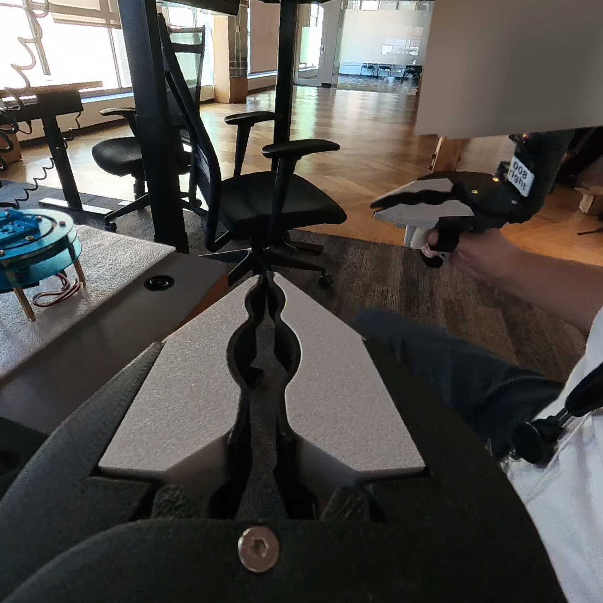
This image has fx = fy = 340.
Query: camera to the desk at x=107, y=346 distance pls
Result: 30.5 cm
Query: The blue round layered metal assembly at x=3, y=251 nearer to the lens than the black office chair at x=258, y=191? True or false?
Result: true
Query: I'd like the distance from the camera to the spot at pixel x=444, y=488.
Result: 6.3 cm
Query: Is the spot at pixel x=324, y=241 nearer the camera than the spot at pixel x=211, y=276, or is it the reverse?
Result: the spot at pixel x=211, y=276
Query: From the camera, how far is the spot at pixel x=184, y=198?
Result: 231.2 cm
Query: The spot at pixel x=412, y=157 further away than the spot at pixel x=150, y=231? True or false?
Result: true
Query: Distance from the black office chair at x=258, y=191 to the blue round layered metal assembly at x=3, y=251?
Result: 120.2 cm
